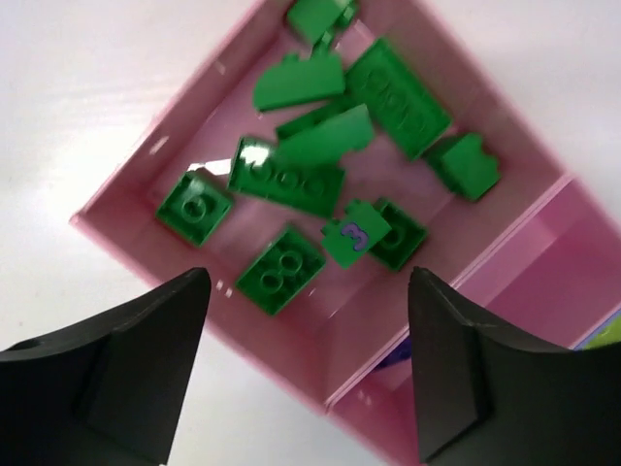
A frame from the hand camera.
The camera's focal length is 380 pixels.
need to line the fingers up with the pink plastic bin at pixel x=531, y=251, which way, left or right?
Options: right | left
-> right
what's the side-to-side gap from the fingers to the green brick at pixel x=289, y=262
-> left by 0.7 cm
How much reach is still needed along the approach axis to get level with the pink plastic bin?
Options: 7.2 cm | 2.5 cm | 4.2 cm | 12.4 cm
-> 7.2 cm
